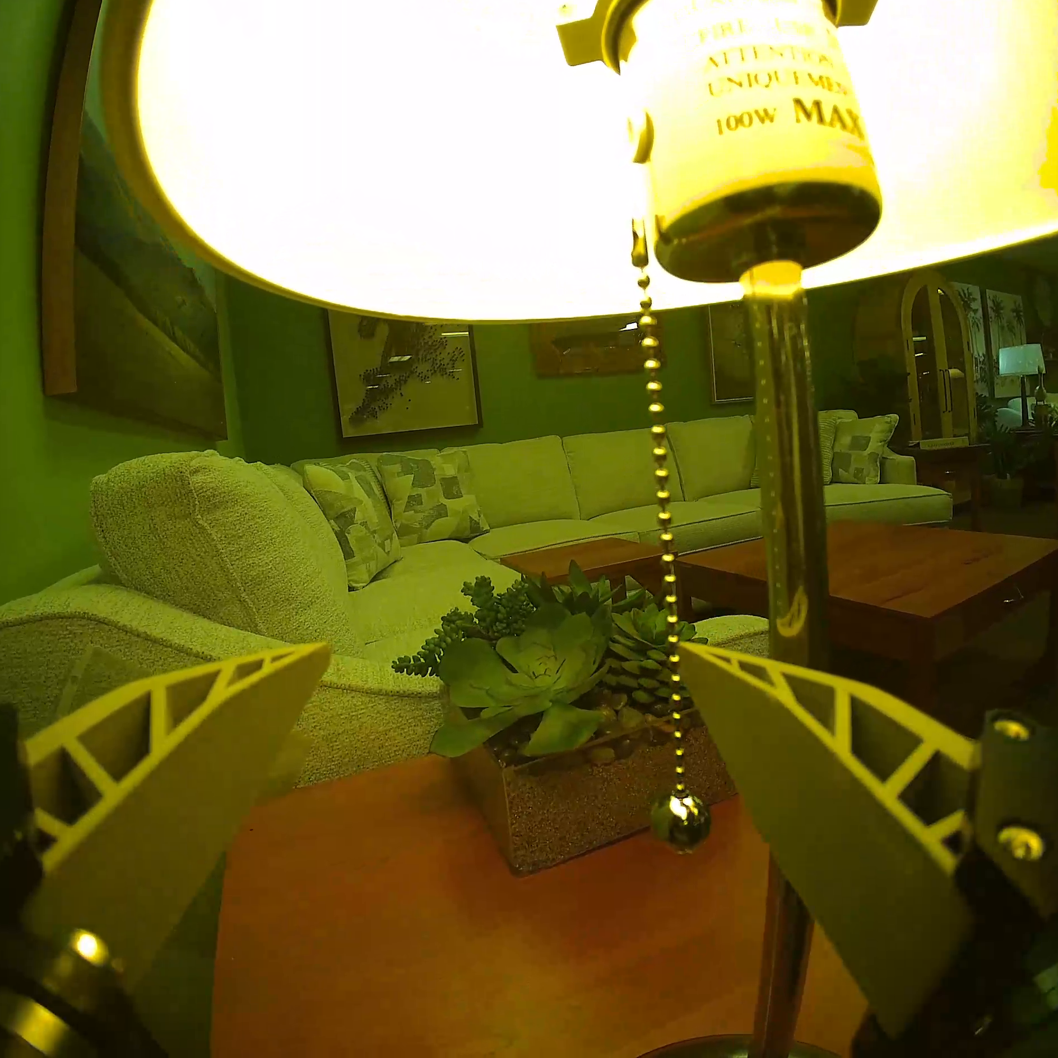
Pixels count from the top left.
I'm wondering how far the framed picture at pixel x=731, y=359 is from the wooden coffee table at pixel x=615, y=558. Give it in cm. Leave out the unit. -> 245.9
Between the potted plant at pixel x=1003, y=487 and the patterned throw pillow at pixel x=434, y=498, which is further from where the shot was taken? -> potted plant
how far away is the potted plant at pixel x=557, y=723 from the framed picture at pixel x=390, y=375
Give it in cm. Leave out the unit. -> 248.0
